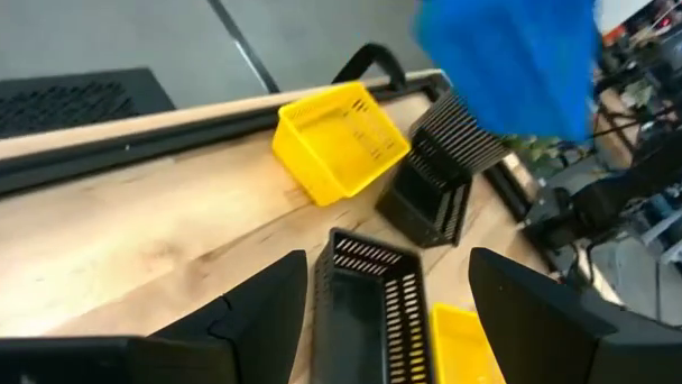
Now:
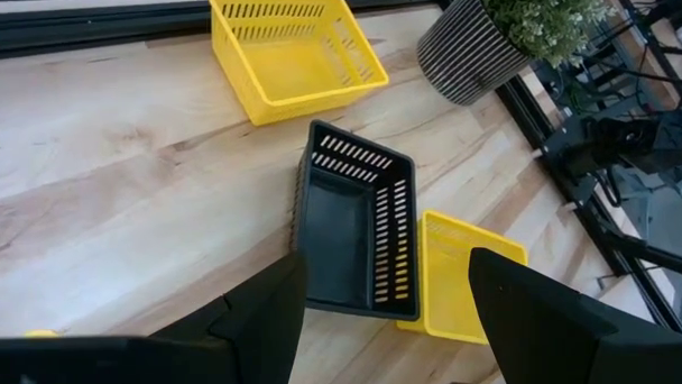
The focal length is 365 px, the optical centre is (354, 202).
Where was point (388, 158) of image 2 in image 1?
[397, 255]
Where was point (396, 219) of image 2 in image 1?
[408, 313]
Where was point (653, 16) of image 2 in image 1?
[602, 85]
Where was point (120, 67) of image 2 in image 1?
[151, 185]
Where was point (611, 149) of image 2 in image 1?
[586, 221]
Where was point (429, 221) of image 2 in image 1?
[440, 315]
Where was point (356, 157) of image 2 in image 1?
[368, 255]
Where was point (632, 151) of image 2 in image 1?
[604, 223]
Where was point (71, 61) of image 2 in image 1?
[107, 183]
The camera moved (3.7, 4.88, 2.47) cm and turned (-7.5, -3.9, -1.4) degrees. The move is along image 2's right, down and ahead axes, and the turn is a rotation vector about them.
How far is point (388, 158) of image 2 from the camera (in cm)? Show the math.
Match in image 1: (397, 255)
Lens distortion: small
Without the rotation = (397, 255) rotated by (7.5, 3.9, 1.4) degrees = (421, 208)
Shift in y = 208 - 158 = 50 px
Pixels from centre = 208 - 202 = 6 px
Depth = (focal length * move down - pixels from centre * move ahead) / shift = (365 * 4.88 - 6 * 2.47) / 50 = (1781.2 - 14.82) / 50 = 1766.38 / 50 = 35.3 cm
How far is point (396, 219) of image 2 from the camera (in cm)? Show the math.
Match in image 1: (408, 313)
Lens distortion: small
Without the rotation = (408, 313) rotated by (7.5, 3.9, 1.4) degrees = (430, 265)
Shift in y = 265 - 219 = 46 px
Pixels from centre = 265 - 202 = 63 px
Depth = (focal length * move down - pixels from centre * move ahead) / shift = (365 * 4.88 - 63 * 2.47) / 46 = (1781.2 - 155.61) / 46 = 1625.59 / 46 = 35.3 cm
